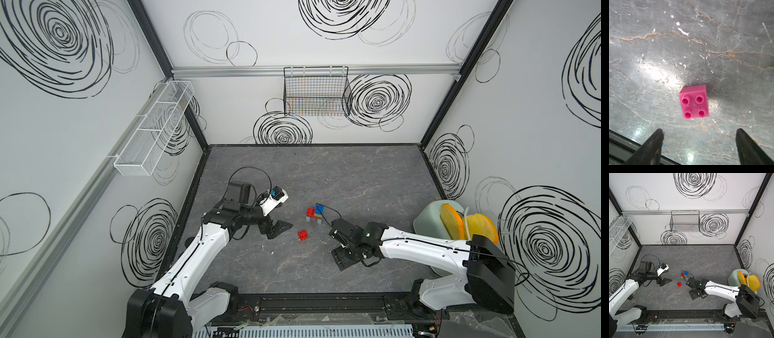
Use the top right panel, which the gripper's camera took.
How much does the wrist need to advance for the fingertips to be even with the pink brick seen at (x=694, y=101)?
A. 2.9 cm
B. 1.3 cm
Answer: A. 2.9 cm
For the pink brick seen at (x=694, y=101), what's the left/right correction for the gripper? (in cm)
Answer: left: 0.8 cm
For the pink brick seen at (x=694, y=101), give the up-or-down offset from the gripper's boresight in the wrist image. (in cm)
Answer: up: 0.9 cm
